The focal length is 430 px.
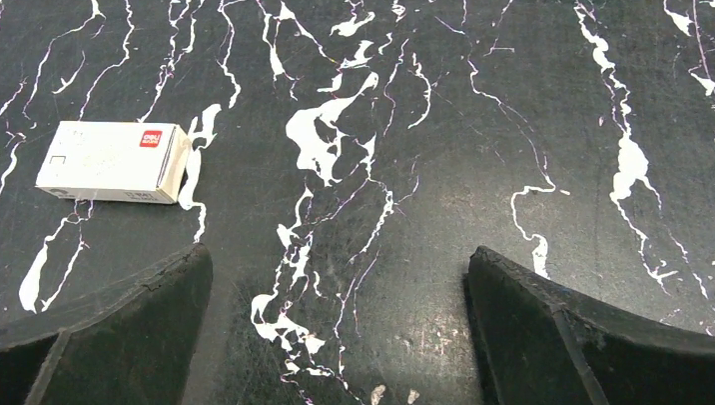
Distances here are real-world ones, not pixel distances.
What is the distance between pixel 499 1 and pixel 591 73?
0.056m

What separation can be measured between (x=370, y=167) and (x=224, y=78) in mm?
86

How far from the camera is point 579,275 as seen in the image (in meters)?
0.153

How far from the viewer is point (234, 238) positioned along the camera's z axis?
0.170 m

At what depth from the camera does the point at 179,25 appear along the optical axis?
220mm

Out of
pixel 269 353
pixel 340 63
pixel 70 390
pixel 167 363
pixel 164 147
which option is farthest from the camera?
pixel 340 63

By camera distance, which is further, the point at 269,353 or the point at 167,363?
the point at 269,353

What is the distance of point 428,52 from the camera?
0.198 m

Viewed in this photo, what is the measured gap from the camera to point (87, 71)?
213 millimetres

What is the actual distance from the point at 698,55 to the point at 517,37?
0.074 m

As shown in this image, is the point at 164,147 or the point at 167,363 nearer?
the point at 167,363

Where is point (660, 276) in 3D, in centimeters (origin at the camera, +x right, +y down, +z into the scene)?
(10.5, 2.6, 15.1)

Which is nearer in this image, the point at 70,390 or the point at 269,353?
the point at 70,390

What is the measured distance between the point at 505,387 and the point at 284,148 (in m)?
0.123

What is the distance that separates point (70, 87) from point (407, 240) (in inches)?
7.21

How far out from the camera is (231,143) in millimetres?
188

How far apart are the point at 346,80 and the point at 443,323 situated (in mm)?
113

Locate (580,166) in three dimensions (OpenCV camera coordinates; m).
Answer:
(0.087, -0.014, 0.169)

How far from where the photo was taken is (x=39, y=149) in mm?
196

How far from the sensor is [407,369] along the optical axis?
0.479 ft

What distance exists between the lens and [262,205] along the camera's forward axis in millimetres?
175

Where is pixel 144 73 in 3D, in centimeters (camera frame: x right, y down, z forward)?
(-10.5, -6.3, 20.9)

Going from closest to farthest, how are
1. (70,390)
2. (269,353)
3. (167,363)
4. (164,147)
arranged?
1. (70,390)
2. (167,363)
3. (269,353)
4. (164,147)
